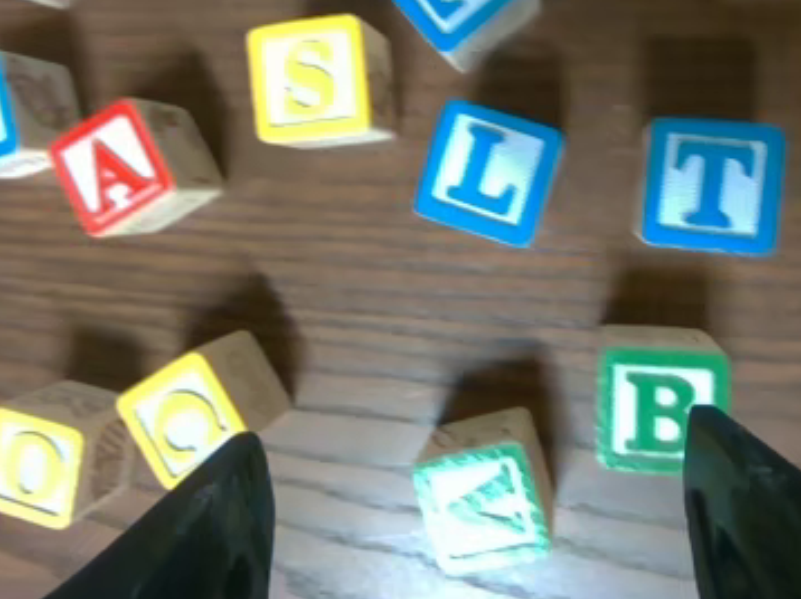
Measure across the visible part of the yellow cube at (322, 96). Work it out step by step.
Actual size ~ 3.2 cm
Edges: (315, 19), (328, 146)
Size in pixels = sqrt((328 - 315)**2 + (146 - 19)**2) = 128 px
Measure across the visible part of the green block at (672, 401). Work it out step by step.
Actual size ~ 3.0 cm
Edges: (598, 398), (727, 404)
Size in pixels = sqrt((727 - 598)**2 + (404 - 398)**2) = 129 px
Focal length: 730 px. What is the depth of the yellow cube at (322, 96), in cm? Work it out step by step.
Depth = focal length * actual size / size in pixels = 730 * 3.2 / 128 = 18.2 cm
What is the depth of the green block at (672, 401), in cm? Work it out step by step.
Depth = focal length * actual size / size in pixels = 730 * 3.0 / 129 = 17.0 cm
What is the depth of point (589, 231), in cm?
20.4
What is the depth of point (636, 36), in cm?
20.0
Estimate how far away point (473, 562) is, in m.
0.182
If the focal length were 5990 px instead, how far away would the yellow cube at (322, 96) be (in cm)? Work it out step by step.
Depth = focal length * actual size / size in pixels = 5990 * 3.2 / 128 = 149.8 cm
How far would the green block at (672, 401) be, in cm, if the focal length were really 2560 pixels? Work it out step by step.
Depth = focal length * actual size / size in pixels = 2560 * 3.0 / 129 = 59.5 cm
